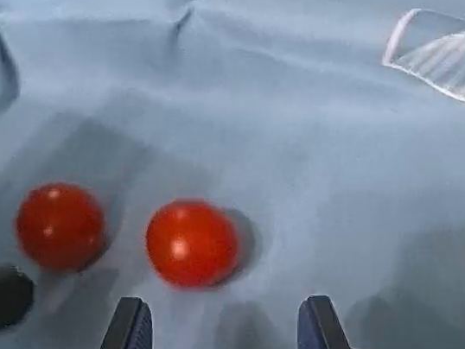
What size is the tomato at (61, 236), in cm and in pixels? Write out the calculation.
True size ≈ 3.1 cm
Edges: (54, 184), (67, 273)
Size in pixels = sqrt((67 - 54)^2 + (273 - 184)^2) = 90 px
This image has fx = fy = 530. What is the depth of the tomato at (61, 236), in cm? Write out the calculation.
Distance from the camera = focal length * true size / size in pixels = 530 * 3.1 / 90 = 18.3 cm
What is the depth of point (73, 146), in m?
0.217
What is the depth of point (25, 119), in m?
0.233
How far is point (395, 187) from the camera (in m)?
0.179
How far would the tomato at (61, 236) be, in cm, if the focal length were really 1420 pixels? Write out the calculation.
Distance from the camera = focal length * true size / size in pixels = 1420 * 3.1 / 90 = 48.9 cm
